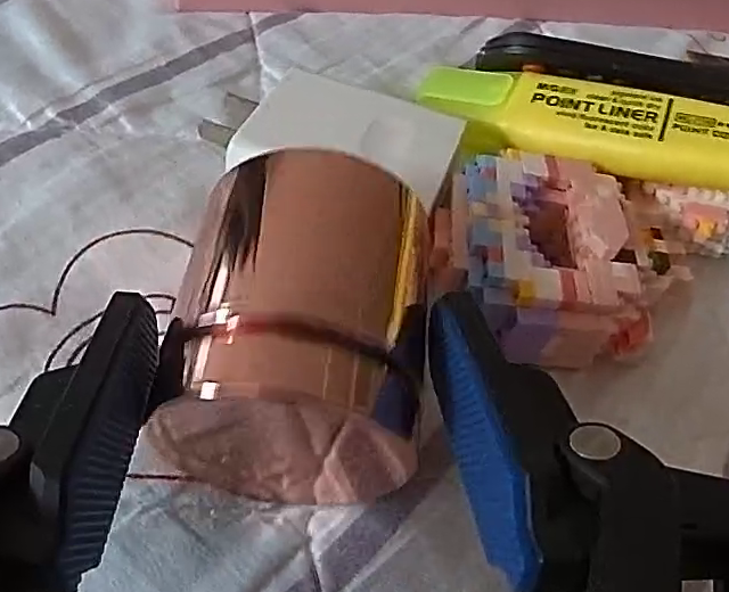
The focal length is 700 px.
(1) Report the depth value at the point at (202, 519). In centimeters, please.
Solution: 11.9
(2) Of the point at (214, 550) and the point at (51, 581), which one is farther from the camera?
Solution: point at (214, 550)
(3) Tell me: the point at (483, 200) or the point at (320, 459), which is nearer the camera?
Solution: point at (320, 459)
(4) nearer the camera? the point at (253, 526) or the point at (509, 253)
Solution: point at (253, 526)
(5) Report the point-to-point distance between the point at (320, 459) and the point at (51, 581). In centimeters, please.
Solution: 4.9
